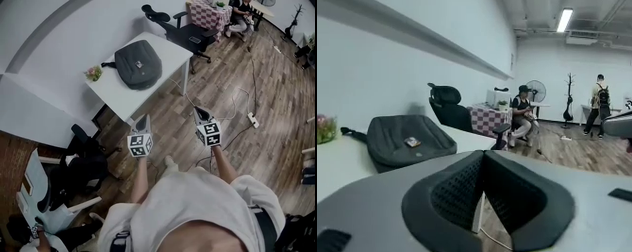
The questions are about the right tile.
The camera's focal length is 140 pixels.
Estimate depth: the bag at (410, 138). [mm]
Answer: 609
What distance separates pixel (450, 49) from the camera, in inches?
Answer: 58
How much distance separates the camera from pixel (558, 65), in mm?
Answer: 4051
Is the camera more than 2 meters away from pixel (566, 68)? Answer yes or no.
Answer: yes
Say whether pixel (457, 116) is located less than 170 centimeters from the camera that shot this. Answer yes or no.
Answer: yes
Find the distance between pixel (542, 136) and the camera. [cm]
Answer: 326
